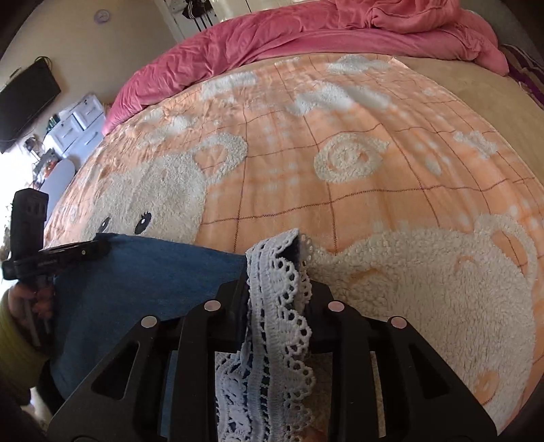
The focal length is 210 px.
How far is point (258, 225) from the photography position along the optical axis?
15.9 centimetres

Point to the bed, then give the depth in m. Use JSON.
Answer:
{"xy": [374, 119], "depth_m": 0.188}

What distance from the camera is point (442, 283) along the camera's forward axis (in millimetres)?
88

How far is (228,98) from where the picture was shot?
1.148 feet

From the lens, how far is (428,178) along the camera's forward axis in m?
0.131

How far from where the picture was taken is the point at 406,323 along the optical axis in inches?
2.43

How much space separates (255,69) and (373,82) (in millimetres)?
257

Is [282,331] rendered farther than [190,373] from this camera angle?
Yes

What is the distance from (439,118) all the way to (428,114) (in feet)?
0.049

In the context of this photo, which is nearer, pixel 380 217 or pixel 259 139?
pixel 380 217

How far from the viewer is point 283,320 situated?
0.075m

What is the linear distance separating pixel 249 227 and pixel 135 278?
113mm

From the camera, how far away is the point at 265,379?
0.067 m

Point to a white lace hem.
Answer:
[275,306]

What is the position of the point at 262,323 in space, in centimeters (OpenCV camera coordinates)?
(-0.4, 4.4, 7.8)

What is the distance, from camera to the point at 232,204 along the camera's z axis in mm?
183

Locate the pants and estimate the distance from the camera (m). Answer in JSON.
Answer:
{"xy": [146, 282], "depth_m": 0.146}

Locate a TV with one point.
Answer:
[24, 101]

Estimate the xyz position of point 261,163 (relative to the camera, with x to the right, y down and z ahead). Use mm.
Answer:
(-10, -53, 204)

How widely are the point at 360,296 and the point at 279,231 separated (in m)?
0.072

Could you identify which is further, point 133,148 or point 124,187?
point 133,148
